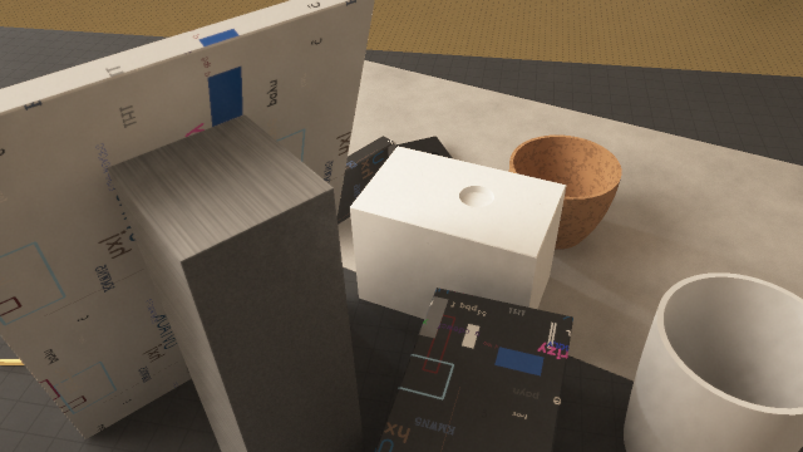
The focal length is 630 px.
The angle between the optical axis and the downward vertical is 49°.
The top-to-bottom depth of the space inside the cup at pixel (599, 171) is 4.9 cm.
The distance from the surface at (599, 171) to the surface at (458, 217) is 13.3 cm.
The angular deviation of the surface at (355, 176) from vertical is 0°.
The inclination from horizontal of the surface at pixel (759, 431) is 90°.
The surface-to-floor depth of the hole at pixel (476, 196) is 0.5 cm.
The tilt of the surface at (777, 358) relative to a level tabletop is 88°.
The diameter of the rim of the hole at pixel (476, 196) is 1.8 cm.
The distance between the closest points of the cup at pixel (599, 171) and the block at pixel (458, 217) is 1.1 cm.
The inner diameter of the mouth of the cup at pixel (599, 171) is 6.2 cm.
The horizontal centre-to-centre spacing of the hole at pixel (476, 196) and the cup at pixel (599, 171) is 7.9 cm.
